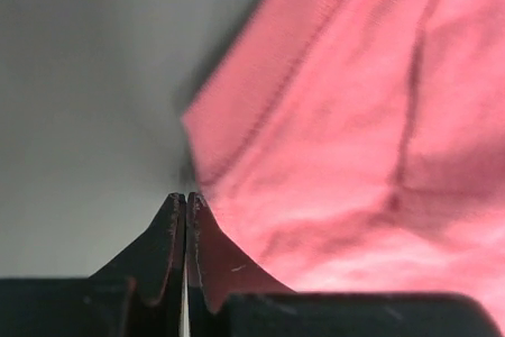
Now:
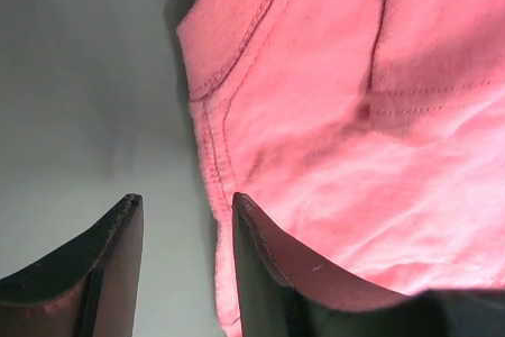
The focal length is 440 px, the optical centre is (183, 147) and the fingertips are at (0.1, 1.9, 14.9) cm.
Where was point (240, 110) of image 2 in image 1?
[249, 195]
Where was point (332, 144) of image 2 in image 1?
[357, 233]
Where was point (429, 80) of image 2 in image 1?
[465, 181]
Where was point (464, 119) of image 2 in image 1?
out of view
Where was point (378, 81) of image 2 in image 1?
[408, 175]
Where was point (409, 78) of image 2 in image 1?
[442, 176]
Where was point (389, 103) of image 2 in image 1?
[418, 202]
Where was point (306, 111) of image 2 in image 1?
[326, 199]
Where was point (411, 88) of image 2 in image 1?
[443, 187]
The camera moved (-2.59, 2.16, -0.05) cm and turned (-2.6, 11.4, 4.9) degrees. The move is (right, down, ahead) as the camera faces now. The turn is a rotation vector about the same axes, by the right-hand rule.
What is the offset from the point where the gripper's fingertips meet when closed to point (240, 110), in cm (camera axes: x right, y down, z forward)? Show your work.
Same point in image 1: (249, 195)
Lens distortion: small
Corrected for the turn = (249, 195) rotated by (2.6, -11.4, -4.9) degrees = (164, 172)
Disparity in x = 164 - 240 = -76 px
Pixels from centre = 164 - 183 = -19 px
Depth = (focal length · move right - pixels from centre · move ahead) / disparity = (440 · (-2.59) - (-19) · (-0.05)) / (-76) = (-1139.6 - 0.95) / (-76) = -1140.55 / (-76) = 15.0 cm
Right of the camera = (x - centre x) · depth / focal length = (240 - 183) · 15.0 / 440 = 1.9 cm
Down from the camera = (y - centre y) · depth / focal length = (110 - 147) · 15.0 / 440 = -1.3 cm
Offset = (right, down, depth) - fingertips = (1.9, -1.3, 15.0) - (0.1, 1.9, 14.9) = (1.8, -3.2, 0.1) cm
Would closing now pinch that exact spot? no
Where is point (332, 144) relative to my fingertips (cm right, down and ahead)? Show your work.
Same point in image 1: (357, 233)
Lens distortion: small
Corrected for the turn = (357, 233) rotated by (2.6, -11.4, -4.9) degrees = (267, 198)
Disparity in x = 267 - 332 = -65 px
Pixels from centre = 267 - 183 = 84 px
Depth = (focal length · move right - pixels from centre · move ahead) / disparity = (440 · (-2.59) - 84 · (-0.05)) / (-65) = (-1139.6 - (-4.2)) / (-65) = -1135.4 / (-65) = 17.5 cm
Right of the camera = (x - centre x) · depth / focal length = (332 - 183) · 17.5 / 440 = 5.9 cm
Down from the camera = (y - centre y) · depth / focal length = (144 - 147) · 17.5 / 440 = -0.1 cm
Offset = (right, down, depth) - fingertips = (5.9, -0.1, 17.5) - (0.1, 1.9, 14.9) = (5.8, -2.0, 2.6) cm
Would closing now pinch that exact spot? no
